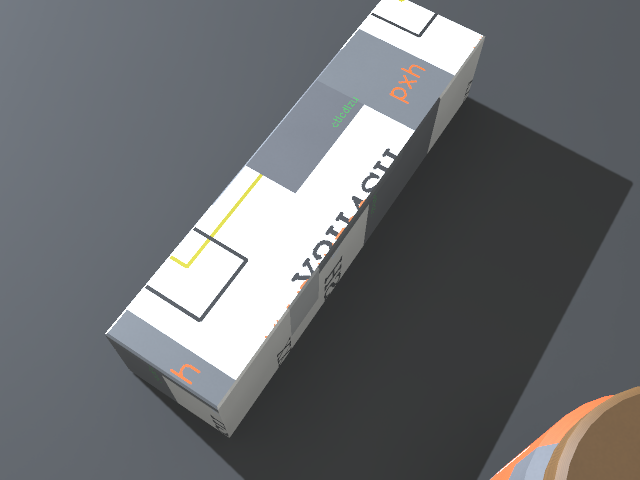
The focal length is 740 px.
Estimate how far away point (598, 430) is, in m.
0.171
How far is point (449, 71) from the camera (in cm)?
30.1
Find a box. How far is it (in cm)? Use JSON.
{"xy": [297, 215], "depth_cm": 26.9}
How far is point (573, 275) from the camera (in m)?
0.304
